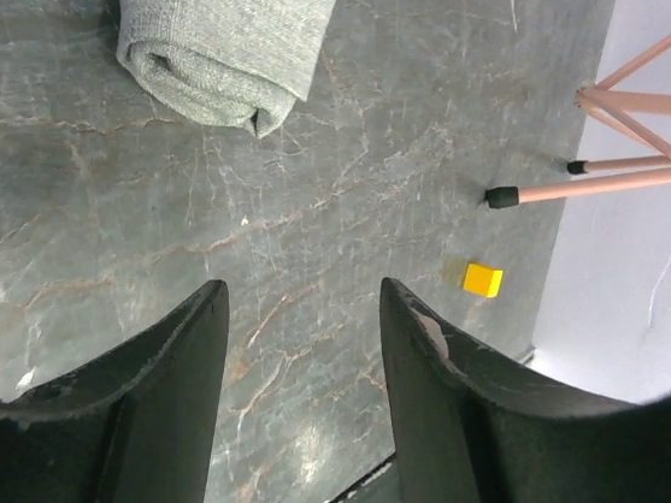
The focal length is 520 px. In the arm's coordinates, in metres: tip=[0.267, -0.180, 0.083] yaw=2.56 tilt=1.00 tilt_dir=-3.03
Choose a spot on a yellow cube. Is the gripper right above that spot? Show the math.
Yellow cube: pixel (482, 280)
Spot straight below the gripper: (144, 234)
Offset right in the picture ≈ 0.331 m
Offset up in the picture ≈ -0.131 m
Picture right, in the arm's axes = (cos(yaw), sin(yaw)) = (cos(2.56), sin(2.56)) = (-0.836, 0.549)
Picture up, in the arm's axes = (-sin(yaw), cos(yaw)) = (-0.549, -0.836)
Move = offset right × picture right + offset up × picture up = 0.331 × (-0.836, 0.549) + (-0.131) × (-0.549, -0.836) = (-0.205, 0.291) m
New position = tip + move = (0.267, -0.180) + (-0.205, 0.291) = (0.062, 0.111) m
Length of the move = √((-0.205)² + 0.291²) = 0.356 m
Lined up (within 0.02 m)? 0.356 ≥ 0.02, so no
